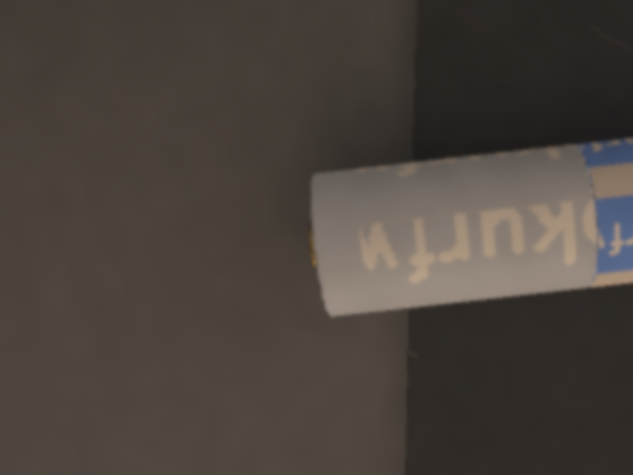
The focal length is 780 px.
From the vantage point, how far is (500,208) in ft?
0.334

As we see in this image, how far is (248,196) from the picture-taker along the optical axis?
126 mm

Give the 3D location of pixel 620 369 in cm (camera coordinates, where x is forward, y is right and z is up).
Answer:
(13.6, 5.6, -2.4)

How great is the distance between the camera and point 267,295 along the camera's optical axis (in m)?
0.134

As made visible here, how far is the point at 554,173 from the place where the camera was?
0.337ft

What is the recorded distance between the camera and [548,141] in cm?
11.6

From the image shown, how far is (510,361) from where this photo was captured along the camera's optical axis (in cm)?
13.7

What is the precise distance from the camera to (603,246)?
101 millimetres

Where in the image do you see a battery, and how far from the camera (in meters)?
[567, 217], 0.101 meters

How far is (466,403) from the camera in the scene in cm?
14.2

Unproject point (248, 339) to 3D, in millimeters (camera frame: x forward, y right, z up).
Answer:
(139, -12, -18)

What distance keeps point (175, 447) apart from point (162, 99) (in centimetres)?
6.9
